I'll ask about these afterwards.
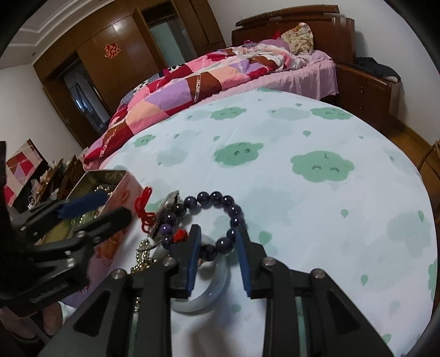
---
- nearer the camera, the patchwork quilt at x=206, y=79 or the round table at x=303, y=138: the round table
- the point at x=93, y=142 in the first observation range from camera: 297 centimeters
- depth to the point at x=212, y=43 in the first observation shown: 238 centimeters
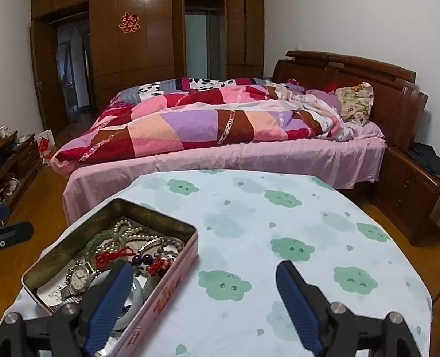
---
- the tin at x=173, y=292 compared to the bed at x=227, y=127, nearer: the tin
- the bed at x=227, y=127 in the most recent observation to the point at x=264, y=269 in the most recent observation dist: 82 centimeters
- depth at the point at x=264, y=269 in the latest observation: 27 centimeters
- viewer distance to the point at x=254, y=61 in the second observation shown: 325 centimeters
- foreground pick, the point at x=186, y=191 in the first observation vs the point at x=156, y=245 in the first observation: the point at x=156, y=245 in the first observation
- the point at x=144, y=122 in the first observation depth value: 78 centimeters
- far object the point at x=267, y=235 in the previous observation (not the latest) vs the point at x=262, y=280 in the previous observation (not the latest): the point at x=267, y=235 in the previous observation (not the latest)
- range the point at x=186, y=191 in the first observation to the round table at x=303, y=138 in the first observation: 16 centimeters
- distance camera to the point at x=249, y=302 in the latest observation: 23 centimeters
